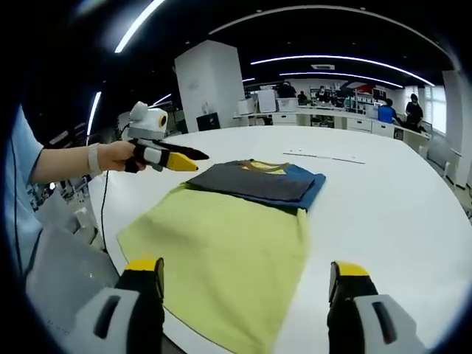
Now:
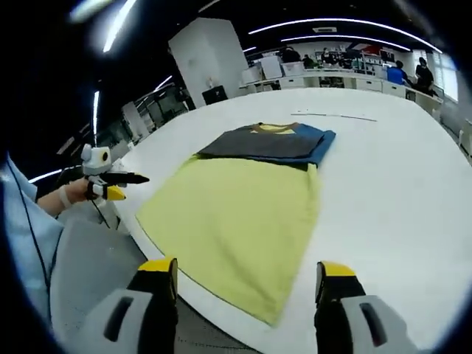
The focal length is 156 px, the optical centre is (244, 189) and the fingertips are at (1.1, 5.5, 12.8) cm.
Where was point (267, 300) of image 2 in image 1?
[254, 342]
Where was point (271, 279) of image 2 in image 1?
[258, 322]
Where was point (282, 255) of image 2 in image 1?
[270, 299]
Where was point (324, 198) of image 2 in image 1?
[313, 243]
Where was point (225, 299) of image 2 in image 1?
[209, 338]
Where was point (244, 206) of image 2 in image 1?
[231, 246]
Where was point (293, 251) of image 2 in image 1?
[281, 296]
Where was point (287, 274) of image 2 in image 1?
[275, 318]
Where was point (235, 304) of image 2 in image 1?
[221, 344]
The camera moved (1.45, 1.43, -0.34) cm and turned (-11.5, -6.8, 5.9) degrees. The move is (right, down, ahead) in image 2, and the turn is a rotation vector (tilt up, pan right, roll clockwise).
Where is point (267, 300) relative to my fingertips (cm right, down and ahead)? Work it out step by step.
Match in image 1: (254, 342)
Lens distortion: too large to triangulate
Estimated depth ≈ 13.0 cm
Right of the camera ≈ 2.4 cm
Down from the camera ≈ 11.5 cm
From the fingertips = (right, down, depth) - fingertips = (2.4, 11.5, 13.0) - (1.1, 5.5, 12.8) = (1.3, 6.0, 0.2) cm
If I closed now, would that point be between the fingertips? no
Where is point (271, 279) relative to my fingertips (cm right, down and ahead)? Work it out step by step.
Match in image 1: (258, 322)
Lens distortion: too large to triangulate
Estimated depth ≈ 14.5 cm
Right of the camera ≈ 2.9 cm
Down from the camera ≈ 9.7 cm
From the fingertips = (right, down, depth) - fingertips = (2.9, 9.7, 14.5) - (1.1, 5.5, 12.8) = (1.8, 4.2, 1.7) cm
If I closed now, would that point be between the fingertips? no
